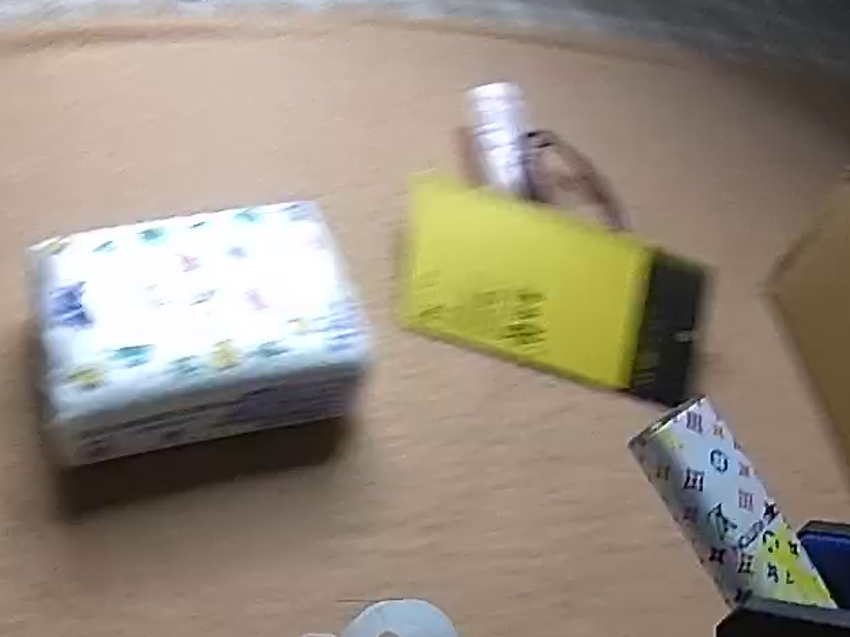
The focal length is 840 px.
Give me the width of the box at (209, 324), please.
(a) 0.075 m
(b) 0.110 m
(a) 0.075 m
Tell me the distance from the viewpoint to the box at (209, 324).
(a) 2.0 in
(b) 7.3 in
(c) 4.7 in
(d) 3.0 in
(b) 7.3 in
